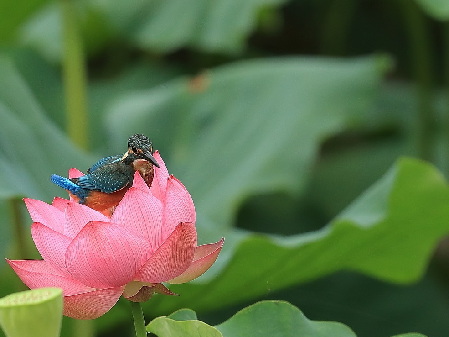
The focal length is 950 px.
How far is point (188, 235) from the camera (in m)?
0.744
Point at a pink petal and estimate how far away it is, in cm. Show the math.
Location: (45, 277)
Edge pixels: (7, 261), (94, 289)
Size in pixels = √((94 - 7)² + (289 - 261)²) = 91 px
Physical size ≈ 7.3 cm
Depth = focal length · physical size / size in pixels = 950 · 7.3 / 91 = 76.2 cm
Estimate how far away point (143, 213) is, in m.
0.746
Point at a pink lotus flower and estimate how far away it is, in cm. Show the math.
Location: (117, 246)
Edge pixels: (14, 269), (222, 239)
Size in pixels = √((222 - 14)² + (269 - 239)²) = 210 px
Physical size ≈ 16.7 cm
Depth = focal length · physical size / size in pixels = 950 · 16.7 / 210 = 75.5 cm
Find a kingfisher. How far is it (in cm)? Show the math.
Location: (112, 177)
Edge pixels: (72, 197), (151, 153)
Size in pixels = √((151 - 72)² + (197 - 153)²) = 90 px
Physical size ≈ 7.8 cm
Depth = focal length · physical size / size in pixels = 950 · 7.8 / 90 = 82.3 cm
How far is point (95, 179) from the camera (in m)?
0.817
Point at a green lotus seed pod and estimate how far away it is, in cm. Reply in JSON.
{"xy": [31, 320], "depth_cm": 67.2}
